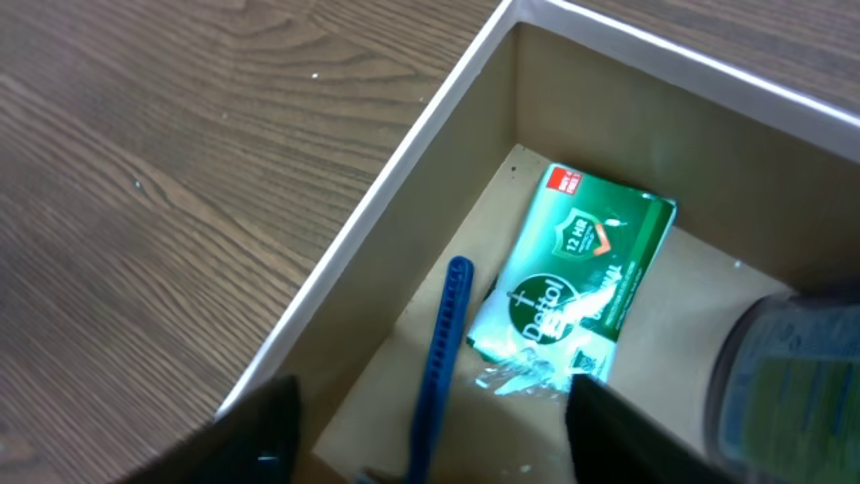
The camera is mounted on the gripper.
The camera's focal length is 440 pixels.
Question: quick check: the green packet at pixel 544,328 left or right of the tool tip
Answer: right

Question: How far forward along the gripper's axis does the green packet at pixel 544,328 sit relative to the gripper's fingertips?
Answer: approx. 7.0 centimeters

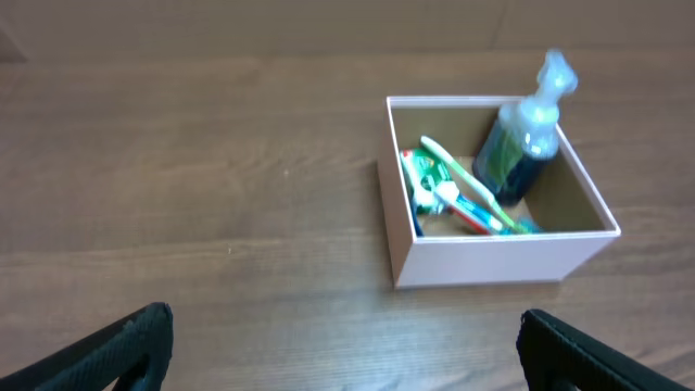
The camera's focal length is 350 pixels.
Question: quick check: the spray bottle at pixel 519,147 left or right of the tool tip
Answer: right

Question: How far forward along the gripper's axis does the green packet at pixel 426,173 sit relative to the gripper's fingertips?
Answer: approx. 32.9 centimeters

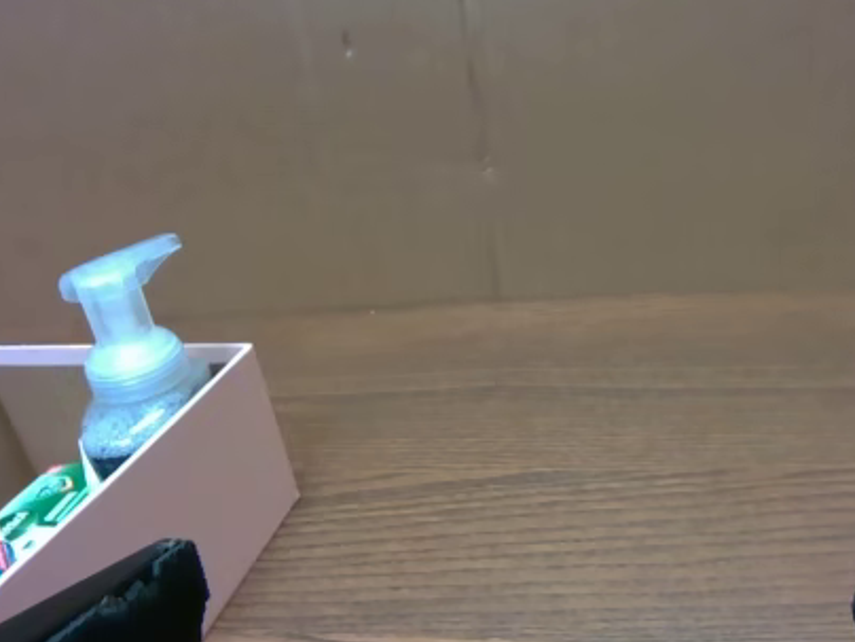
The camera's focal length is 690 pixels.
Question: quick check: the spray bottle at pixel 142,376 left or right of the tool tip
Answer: left

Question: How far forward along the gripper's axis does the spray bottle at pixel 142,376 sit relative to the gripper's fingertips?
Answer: approx. 19.9 centimeters

